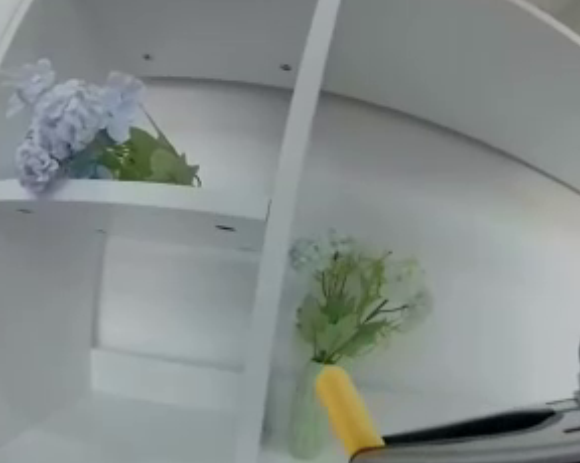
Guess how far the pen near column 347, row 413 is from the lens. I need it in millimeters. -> 118 millimeters
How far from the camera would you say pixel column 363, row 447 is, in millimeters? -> 105 millimeters
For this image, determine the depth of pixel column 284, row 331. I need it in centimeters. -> 39.1 centimeters
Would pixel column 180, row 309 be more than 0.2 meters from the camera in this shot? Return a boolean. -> True
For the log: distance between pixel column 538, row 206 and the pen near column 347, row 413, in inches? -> 22.0 inches
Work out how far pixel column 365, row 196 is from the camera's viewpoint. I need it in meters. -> 0.457 meters
